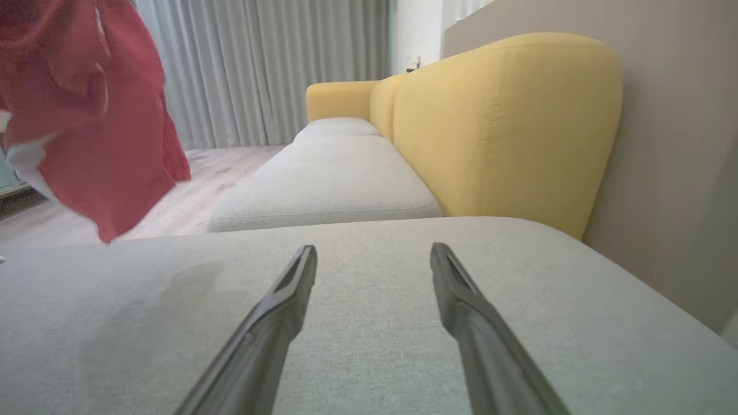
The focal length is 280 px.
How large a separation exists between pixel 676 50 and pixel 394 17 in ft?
10.018

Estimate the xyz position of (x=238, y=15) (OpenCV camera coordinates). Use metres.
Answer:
(-1.407, -2.310, 2.972)

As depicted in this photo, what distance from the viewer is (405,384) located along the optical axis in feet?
0.679

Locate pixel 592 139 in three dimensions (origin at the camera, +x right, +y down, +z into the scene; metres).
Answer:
(0.453, -0.184, 0.564)

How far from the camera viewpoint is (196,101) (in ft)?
10.717

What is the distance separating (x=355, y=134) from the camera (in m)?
1.672

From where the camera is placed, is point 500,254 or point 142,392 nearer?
point 142,392

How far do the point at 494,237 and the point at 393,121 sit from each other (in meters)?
1.355

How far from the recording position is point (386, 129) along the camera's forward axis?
1.721 meters

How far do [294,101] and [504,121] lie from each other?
332.6 centimetres

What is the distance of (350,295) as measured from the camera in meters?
0.289

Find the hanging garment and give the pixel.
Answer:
[98, 143]

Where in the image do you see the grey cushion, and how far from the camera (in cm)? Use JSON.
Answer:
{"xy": [357, 323], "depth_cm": 25.7}

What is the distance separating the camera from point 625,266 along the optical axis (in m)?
0.597

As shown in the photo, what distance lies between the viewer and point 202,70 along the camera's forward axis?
3148mm

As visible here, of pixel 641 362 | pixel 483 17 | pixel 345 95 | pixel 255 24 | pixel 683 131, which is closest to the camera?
pixel 641 362

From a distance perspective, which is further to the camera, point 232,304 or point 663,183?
point 663,183

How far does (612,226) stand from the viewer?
0.626 meters

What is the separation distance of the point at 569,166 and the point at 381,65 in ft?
10.778
